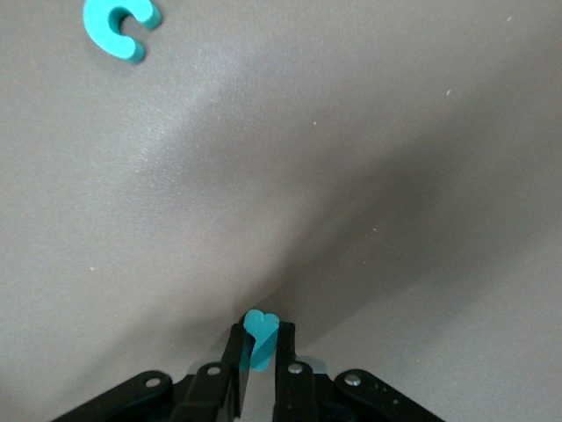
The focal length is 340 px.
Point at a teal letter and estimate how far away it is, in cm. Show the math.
Location: (261, 341)
Edges: (253, 368), (263, 312)
Size in pixels = sqrt((263 - 253)^2 + (368 - 312)^2) = 57 px
Physical size: about 2.6 cm
Distance from the camera = focal length * physical size / size in pixels = 340 * 2.6 / 57 = 15.5 cm
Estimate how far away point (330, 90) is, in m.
0.138
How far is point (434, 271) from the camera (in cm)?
15.7
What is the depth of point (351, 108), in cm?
14.0
